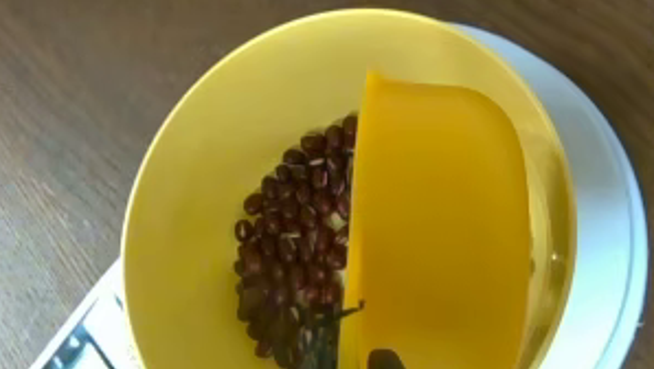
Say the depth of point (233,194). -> about 22.8 centimeters
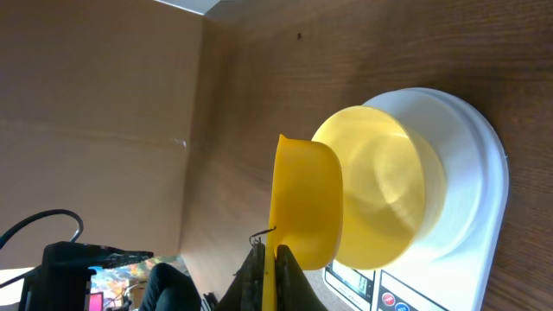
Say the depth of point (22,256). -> about 80.0 centimeters
